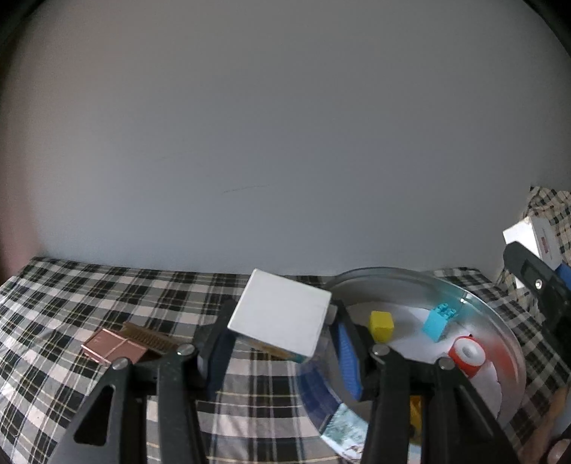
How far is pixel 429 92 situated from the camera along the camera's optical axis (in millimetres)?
308

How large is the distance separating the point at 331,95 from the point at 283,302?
328mm

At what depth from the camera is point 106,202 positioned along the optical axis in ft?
1.035

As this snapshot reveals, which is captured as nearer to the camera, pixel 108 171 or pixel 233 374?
pixel 233 374

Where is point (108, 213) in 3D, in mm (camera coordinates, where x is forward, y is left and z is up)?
(322, 315, 39)

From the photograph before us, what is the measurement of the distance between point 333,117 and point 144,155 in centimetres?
30.1

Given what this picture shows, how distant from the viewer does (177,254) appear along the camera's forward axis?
1.186 ft

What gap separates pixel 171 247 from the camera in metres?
0.357

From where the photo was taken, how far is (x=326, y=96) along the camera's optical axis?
1.005 feet

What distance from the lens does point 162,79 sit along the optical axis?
266mm

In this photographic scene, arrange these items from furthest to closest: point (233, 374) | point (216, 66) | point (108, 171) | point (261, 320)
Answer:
point (108, 171)
point (216, 66)
point (233, 374)
point (261, 320)

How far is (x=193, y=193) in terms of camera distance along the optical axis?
33.5 cm

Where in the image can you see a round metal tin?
(489, 322)

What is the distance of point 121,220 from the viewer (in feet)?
1.084

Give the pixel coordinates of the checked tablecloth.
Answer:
(83,291)

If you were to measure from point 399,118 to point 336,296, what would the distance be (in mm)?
309

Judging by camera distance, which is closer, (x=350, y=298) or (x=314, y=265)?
(x=350, y=298)

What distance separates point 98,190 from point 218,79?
0.278m

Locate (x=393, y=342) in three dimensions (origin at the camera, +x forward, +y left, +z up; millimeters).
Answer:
(236, -133, -133)

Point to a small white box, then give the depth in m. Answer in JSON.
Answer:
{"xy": [280, 316], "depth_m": 0.091}
